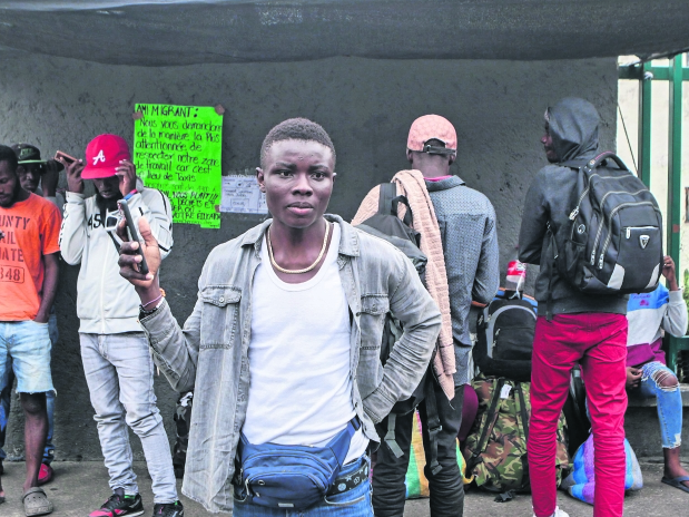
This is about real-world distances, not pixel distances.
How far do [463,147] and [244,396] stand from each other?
10.3ft

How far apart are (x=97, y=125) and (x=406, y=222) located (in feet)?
8.03

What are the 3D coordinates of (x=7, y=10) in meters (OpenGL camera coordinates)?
(-1.56, 1.15, -3.89)

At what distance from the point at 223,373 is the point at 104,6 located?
84.1 inches

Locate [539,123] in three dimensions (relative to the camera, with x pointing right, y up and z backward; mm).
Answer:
(1187, 824, -5074)

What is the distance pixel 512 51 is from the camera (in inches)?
185

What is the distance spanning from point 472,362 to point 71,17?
102 inches

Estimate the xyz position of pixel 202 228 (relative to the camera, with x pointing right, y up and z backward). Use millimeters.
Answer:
(-864, 182, -5136)

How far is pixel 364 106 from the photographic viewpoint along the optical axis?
199 inches

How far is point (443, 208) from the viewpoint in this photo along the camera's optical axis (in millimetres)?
3575

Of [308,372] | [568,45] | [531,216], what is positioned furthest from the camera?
[568,45]

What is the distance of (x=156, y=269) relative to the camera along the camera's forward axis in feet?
7.10

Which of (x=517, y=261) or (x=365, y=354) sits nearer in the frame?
(x=365, y=354)

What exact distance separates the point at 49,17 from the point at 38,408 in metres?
2.04

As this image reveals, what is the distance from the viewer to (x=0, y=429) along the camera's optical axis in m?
4.66

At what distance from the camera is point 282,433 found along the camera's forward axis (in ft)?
7.44

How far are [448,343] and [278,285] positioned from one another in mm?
1230

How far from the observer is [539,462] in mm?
3884

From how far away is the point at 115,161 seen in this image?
171 inches

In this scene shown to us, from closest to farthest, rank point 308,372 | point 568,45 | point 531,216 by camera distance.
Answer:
point 308,372 < point 531,216 < point 568,45

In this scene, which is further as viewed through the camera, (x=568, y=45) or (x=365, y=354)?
(x=568, y=45)

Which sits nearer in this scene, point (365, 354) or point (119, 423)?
point (365, 354)

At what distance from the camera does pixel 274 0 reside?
12.1 feet
